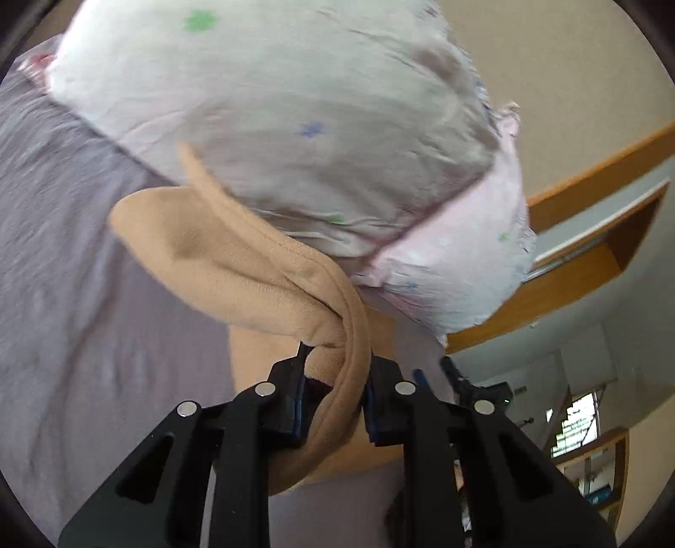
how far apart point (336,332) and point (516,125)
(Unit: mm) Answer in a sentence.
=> It's about 485 mm.
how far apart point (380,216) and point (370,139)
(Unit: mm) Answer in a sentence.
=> It's about 123 mm.
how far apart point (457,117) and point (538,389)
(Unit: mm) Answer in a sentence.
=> It's about 4776 mm.
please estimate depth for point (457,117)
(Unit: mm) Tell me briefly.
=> Close to 230 mm.
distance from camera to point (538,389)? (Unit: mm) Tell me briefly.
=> Somewhere near 3033 mm.
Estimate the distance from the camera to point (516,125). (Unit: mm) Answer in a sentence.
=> It's 324 mm away.
